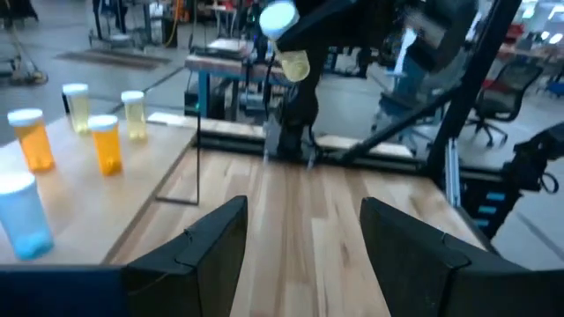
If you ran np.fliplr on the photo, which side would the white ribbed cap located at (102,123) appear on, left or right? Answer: right
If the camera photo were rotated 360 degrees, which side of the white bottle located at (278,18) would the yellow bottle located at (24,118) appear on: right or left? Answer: left
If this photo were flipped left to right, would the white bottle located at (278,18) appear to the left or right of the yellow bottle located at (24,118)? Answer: left
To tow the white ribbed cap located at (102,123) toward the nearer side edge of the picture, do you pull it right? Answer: no
